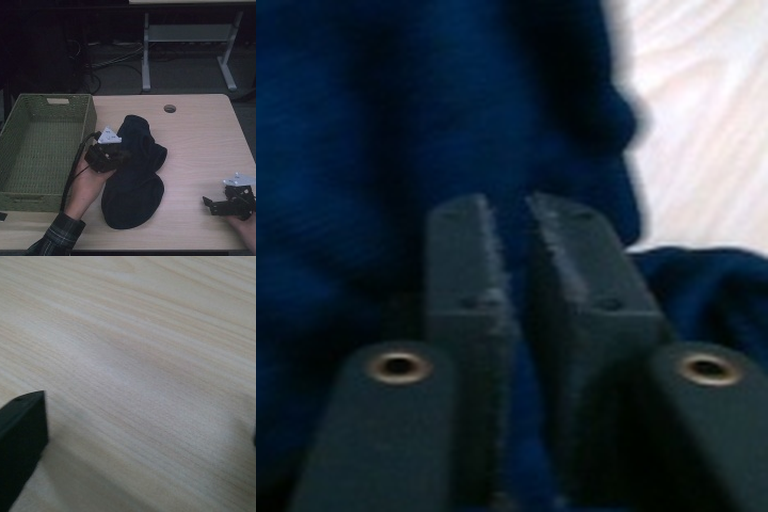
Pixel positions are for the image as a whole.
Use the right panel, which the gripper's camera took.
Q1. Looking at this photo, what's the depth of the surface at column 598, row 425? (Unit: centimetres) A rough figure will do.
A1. From where the picture was taken, the surface at column 598, row 425 is about 8 centimetres away.

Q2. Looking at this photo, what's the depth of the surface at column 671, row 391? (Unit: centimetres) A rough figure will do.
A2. From where the picture was taken, the surface at column 671, row 391 is about 7 centimetres away.

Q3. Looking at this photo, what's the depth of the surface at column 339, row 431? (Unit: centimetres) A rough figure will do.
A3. From where the picture was taken, the surface at column 339, row 431 is about 6 centimetres away.

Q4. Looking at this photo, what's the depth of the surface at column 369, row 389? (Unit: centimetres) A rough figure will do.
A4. From where the picture was taken, the surface at column 369, row 389 is about 7 centimetres away.

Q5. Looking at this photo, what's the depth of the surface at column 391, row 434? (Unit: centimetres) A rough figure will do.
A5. From where the picture was taken, the surface at column 391, row 434 is about 6 centimetres away.

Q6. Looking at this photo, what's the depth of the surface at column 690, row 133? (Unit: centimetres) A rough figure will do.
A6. From where the picture was taken, the surface at column 690, row 133 is about 29 centimetres away.

